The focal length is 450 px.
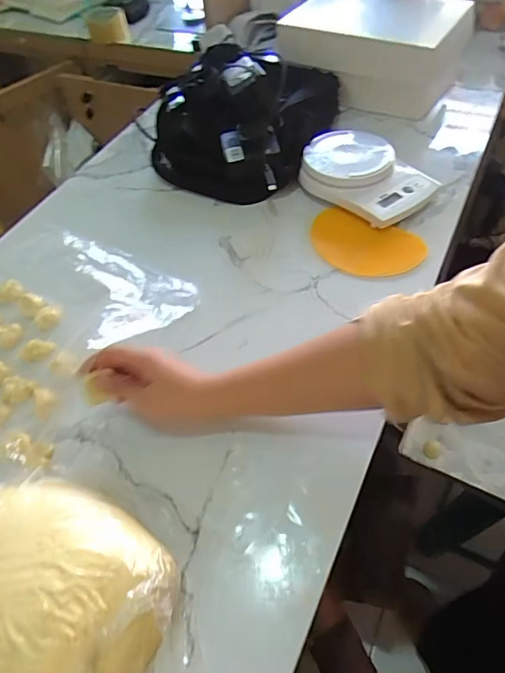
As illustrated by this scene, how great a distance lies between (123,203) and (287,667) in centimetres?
64.4

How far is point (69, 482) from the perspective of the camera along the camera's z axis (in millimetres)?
429

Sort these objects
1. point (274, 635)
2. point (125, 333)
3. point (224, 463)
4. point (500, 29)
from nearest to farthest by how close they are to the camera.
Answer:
point (274, 635)
point (224, 463)
point (125, 333)
point (500, 29)

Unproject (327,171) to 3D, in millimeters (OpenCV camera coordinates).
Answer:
(104, -228, 627)

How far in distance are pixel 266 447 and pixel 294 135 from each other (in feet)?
1.53

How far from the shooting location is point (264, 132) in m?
0.66

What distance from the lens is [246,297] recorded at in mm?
556

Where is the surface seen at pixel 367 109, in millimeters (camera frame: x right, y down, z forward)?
(196, -386, 770)

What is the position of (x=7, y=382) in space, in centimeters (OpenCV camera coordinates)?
(-27.3, 5.1, 50.4)

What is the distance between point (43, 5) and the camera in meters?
1.22

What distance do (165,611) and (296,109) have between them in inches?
26.93

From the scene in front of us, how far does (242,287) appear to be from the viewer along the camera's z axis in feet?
1.86

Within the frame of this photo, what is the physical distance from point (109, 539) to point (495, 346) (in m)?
0.32

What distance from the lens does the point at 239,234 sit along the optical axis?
0.63m

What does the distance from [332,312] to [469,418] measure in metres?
0.21

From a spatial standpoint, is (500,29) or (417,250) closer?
(417,250)

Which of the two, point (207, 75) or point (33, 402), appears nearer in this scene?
point (33, 402)

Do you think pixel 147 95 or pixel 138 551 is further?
pixel 147 95

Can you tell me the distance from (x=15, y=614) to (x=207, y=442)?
0.20 m

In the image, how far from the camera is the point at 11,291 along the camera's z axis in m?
0.59

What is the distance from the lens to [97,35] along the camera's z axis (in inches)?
44.98

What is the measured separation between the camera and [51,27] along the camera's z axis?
3.844 ft

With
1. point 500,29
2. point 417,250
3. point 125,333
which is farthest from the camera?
point 500,29
